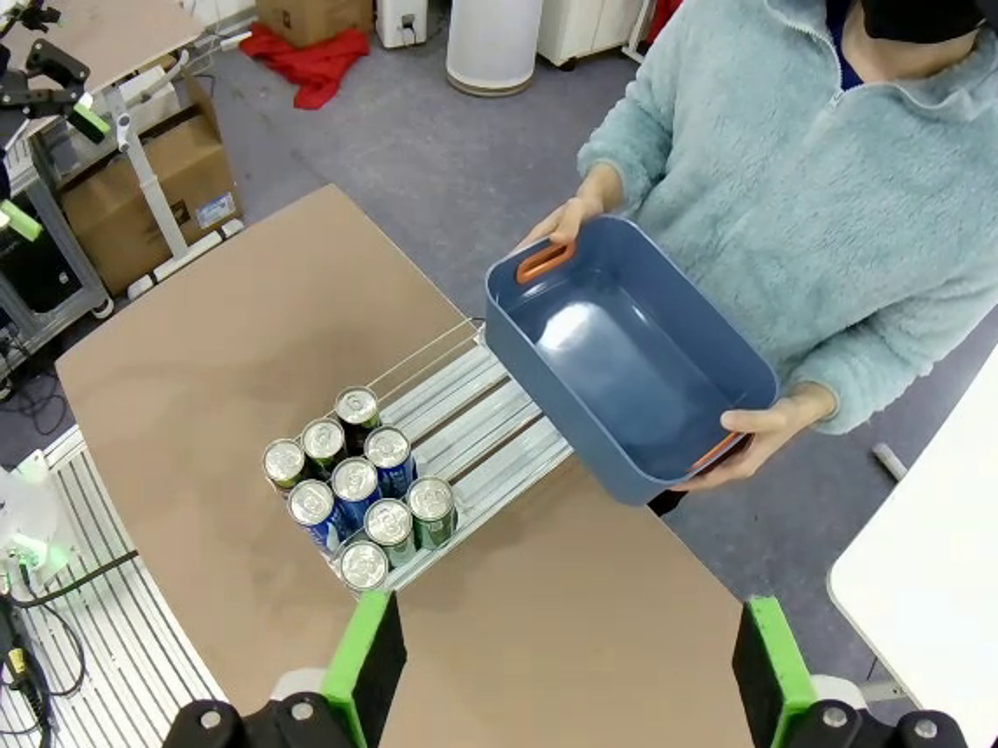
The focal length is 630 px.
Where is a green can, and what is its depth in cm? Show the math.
Pixel: (432, 507)
Edges: (412, 517), (455, 506)
Span in pixels = √((455 − 412)² + (517 − 506)²) = 44 px
Physical span ≈ 4.8 cm
Distance from the camera = focal length × physical span ÷ span in pixels = 630 × 4.8 ÷ 44 = 68.7 cm
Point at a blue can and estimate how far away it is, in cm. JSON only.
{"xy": [355, 484], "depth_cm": 66.3}
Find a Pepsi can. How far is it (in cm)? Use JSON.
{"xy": [311, 505], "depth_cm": 64.4}
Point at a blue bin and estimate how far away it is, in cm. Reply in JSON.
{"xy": [631, 362], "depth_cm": 70.3}
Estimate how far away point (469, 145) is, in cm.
233.2
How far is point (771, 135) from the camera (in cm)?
57.1
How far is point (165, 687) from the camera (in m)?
0.761
